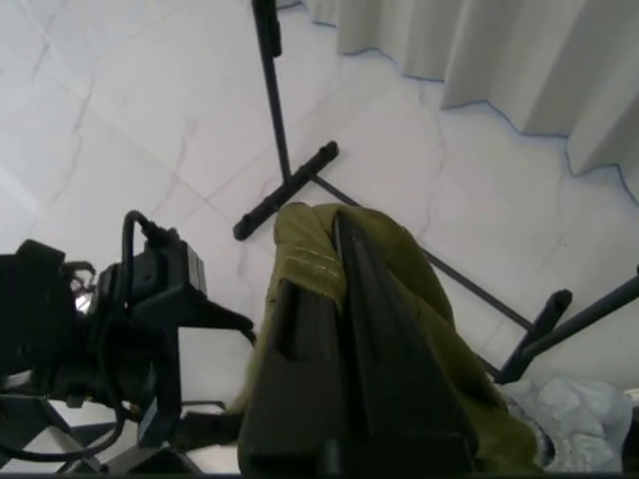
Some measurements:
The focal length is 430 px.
Ranking point (563, 25) and point (56, 108) by distance from the camera, which comes out farther? Point (56, 108).
what is distance of point (3, 180) to the camera
In inches, please. A rough figure will do. Write numbers in words. Forty-nine inches.
the depth at point (217, 260)? In inches, please. A rough figure will do. Write numbers in words. Forty-four inches.
Point (589, 151) — depth? In inches, please. A rough figure will do. Write numbers in words. Forty-five inches.
camera to point (220, 282) distance pls
In inches, please. A rough figure will do. Write numbers in words. Forty-three inches.
What is the distance between point (589, 151) and point (56, 108), measured point to point? In inches, please. A rough figure will do. Write numbers in words. Sixty-five inches.
Guess how far point (571, 77) is from the lens. In inches, please. A rough figure will do. Write numbers in words. Forty-three inches.
how far is it point (571, 77) to point (220, 282)
In inches, please. A rough figure will do. Write numbers in words. Forty inches.
